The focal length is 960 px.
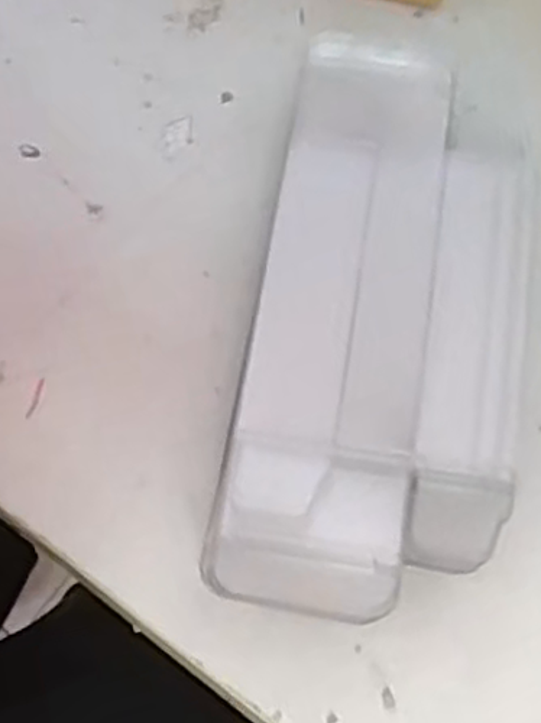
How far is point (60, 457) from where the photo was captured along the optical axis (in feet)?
1.042

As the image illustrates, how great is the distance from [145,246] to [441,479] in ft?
0.453

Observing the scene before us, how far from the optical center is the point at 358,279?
0.327 meters

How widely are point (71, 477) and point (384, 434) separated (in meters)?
0.104

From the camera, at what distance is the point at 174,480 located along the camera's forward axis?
0.317 metres

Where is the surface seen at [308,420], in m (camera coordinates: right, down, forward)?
(0.012, 0.019, 0.305)

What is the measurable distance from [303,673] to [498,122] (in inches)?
8.18

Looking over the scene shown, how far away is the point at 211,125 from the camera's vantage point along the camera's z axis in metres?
0.379

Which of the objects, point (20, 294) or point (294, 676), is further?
point (20, 294)

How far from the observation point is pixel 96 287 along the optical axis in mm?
345

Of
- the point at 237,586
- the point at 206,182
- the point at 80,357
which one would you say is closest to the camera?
the point at 237,586

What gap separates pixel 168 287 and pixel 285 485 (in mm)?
93

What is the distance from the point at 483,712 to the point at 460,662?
16 mm

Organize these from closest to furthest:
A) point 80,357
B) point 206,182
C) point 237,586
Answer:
point 237,586 → point 80,357 → point 206,182

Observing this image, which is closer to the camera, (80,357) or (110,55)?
(80,357)

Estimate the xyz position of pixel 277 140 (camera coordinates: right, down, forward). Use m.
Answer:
(0.002, -0.084, 0.370)

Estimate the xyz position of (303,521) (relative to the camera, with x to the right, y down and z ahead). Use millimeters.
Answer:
(10, 48, 289)

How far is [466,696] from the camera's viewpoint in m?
0.299

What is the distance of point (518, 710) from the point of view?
0.300m

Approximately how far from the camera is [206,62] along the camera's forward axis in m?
0.389

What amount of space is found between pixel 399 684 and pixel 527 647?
4.3 centimetres

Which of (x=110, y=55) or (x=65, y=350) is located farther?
(x=110, y=55)

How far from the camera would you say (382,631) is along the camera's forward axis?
304mm
